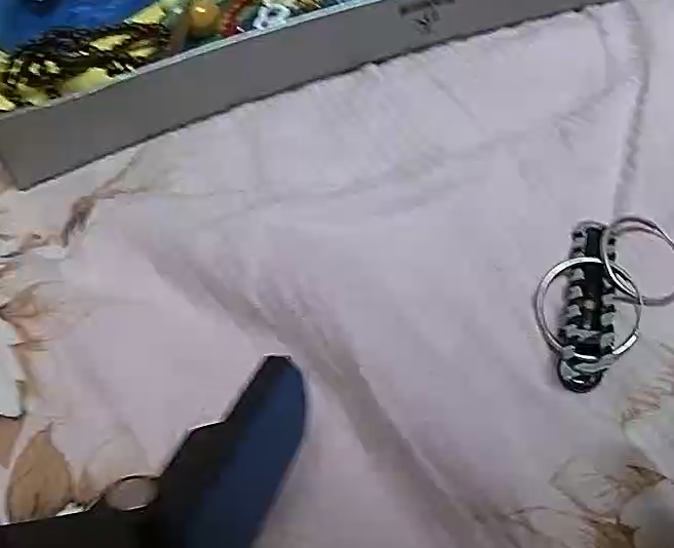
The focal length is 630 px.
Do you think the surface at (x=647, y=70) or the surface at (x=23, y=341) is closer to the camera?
the surface at (x=23, y=341)
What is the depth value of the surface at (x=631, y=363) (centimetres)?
14.9 cm
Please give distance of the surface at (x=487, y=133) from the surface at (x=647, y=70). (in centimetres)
7.6 cm
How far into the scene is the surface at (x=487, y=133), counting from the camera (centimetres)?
20.8 cm
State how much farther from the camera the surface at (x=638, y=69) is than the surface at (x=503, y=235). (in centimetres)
3.6 cm
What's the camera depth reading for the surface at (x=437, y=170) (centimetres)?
20.0 cm
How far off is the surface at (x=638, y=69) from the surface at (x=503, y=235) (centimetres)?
10.3 cm
